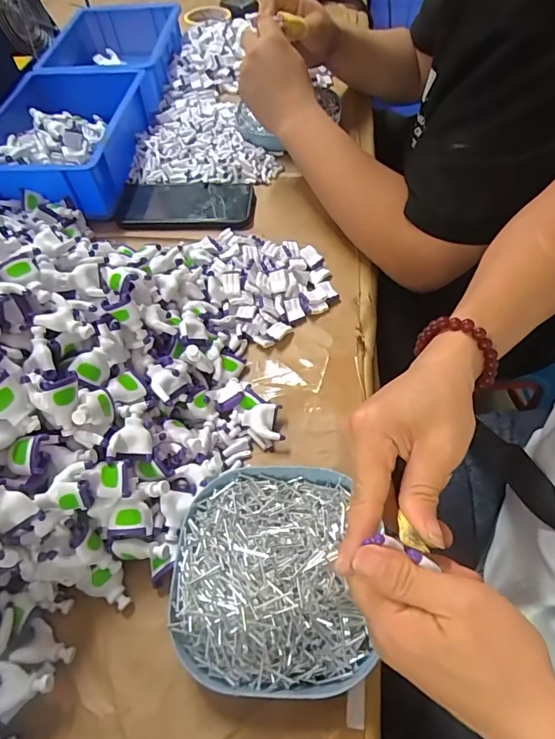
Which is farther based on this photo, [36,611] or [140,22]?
[140,22]

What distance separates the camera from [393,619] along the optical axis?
20.8 cm

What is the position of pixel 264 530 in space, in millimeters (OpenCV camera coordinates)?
(-9, 112, 326)

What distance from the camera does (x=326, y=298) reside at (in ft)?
1.59

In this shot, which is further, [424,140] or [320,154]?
[320,154]

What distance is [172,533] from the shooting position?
34.9 centimetres

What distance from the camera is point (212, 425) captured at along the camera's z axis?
1.313 ft

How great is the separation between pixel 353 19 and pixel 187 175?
66.1 cm

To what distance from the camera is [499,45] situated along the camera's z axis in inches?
14.03

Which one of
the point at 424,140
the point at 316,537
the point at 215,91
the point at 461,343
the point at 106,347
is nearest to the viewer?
the point at 461,343

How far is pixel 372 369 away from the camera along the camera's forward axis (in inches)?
17.61

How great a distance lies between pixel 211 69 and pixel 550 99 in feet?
2.04

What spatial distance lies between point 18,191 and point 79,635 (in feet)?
1.71

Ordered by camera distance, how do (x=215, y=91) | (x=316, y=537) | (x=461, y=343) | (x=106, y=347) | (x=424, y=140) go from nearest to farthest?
(x=461, y=343), (x=316, y=537), (x=106, y=347), (x=424, y=140), (x=215, y=91)

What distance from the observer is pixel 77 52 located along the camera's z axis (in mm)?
907

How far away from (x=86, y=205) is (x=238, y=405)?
37.7 centimetres

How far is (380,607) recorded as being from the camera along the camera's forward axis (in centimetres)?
21.4

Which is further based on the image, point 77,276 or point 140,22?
point 140,22

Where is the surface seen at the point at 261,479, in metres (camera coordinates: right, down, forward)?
(-0.012, 0.085, 0.358)

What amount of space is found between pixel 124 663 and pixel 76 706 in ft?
0.12

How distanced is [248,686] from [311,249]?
0.42 metres

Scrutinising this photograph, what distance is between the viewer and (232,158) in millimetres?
626

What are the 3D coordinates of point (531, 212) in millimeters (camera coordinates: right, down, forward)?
(180, -111, 327)
